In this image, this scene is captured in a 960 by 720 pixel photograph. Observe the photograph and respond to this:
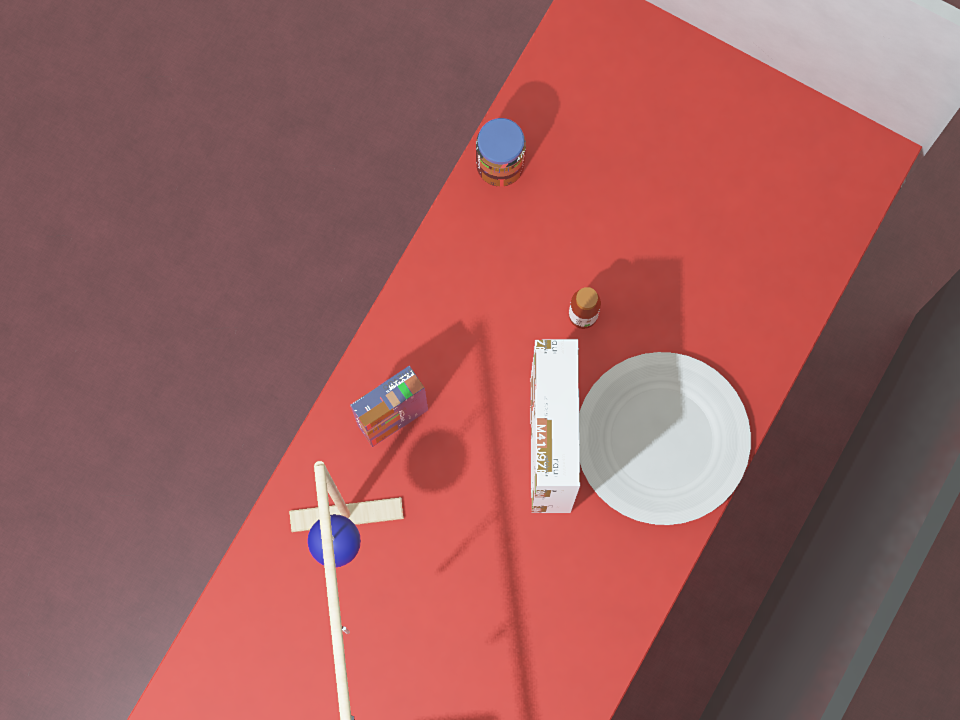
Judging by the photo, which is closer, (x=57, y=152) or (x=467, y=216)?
(x=467, y=216)

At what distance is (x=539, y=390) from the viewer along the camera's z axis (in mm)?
2535

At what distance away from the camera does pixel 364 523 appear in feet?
9.118

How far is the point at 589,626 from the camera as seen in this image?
275.4cm

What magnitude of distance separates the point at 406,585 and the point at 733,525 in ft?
3.273

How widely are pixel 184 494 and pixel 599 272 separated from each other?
43.28 inches

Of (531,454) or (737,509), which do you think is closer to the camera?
(531,454)

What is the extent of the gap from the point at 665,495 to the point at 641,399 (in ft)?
0.471

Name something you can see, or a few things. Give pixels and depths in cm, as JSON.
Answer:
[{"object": "bottle", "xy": [584, 308], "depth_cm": 274.2}, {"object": "box", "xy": [390, 406], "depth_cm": 263.9}]

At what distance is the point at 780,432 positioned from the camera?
3619 millimetres

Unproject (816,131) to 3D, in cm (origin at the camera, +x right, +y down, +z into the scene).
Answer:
(50.1, -34.0, 290.0)

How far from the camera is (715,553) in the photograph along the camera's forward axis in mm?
3574

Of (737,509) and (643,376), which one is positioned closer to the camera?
(643,376)

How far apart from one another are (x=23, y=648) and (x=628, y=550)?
4.320 ft

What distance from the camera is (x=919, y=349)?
3.257 m

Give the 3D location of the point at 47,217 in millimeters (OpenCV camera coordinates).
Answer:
(-822, -271, 3704)

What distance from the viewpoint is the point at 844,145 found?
289.6cm

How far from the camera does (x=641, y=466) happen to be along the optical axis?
279.5 cm
